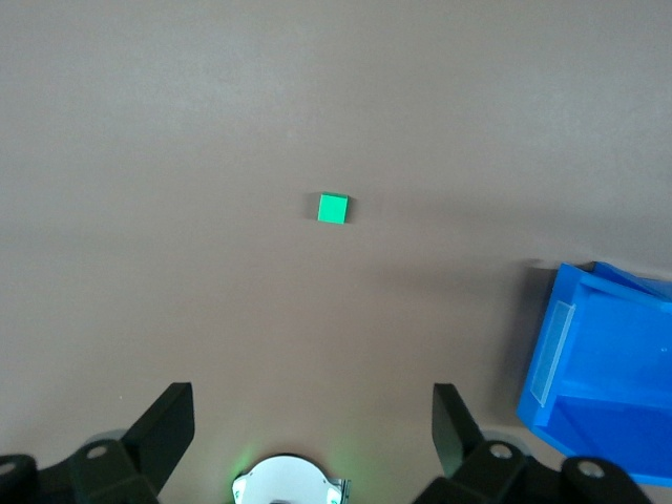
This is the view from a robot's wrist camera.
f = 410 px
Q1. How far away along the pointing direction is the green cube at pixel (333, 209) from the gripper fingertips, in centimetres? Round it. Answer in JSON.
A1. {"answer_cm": 37}

